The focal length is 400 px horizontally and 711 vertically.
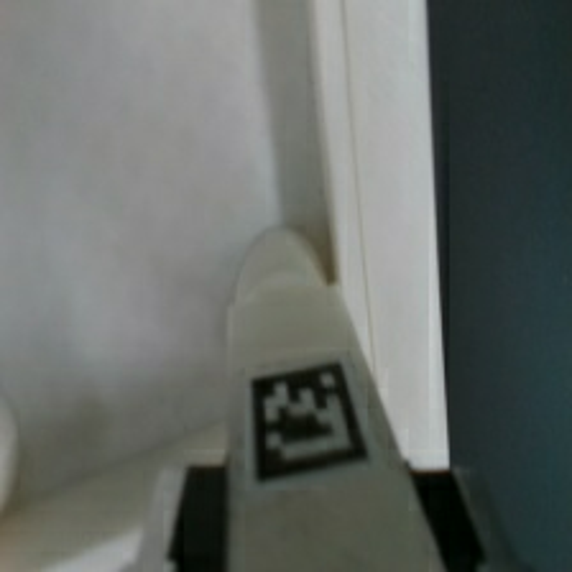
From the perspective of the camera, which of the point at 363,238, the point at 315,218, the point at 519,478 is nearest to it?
the point at 363,238

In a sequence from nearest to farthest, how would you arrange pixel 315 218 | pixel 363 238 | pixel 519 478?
pixel 363 238 < pixel 315 218 < pixel 519 478

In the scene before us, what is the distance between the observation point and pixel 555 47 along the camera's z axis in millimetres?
135

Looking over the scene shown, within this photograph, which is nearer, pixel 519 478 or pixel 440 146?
pixel 440 146

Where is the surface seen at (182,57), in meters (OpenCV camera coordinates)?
(-0.033, -0.039, 0.125)

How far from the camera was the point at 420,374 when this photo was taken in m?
0.123

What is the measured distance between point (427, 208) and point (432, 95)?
3.3 cm

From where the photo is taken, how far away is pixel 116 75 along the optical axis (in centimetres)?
12.5

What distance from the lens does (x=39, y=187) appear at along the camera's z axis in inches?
5.11

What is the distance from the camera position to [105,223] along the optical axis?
134 mm

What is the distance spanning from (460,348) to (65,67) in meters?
0.146

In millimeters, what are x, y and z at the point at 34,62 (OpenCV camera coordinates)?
(-78, -37, 123)

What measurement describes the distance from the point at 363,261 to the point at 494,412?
8.1 centimetres

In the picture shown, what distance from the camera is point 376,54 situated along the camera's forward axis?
10.5cm

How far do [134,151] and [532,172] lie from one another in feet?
0.447

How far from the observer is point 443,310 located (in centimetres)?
15.1

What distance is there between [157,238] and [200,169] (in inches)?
0.79

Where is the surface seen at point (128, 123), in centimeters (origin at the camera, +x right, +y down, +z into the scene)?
(-5.1, -2.8, 12.8)

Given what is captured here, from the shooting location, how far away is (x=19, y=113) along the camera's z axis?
0.411 ft

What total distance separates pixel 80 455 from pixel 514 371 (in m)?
0.165

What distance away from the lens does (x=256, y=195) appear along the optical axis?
0.442ft
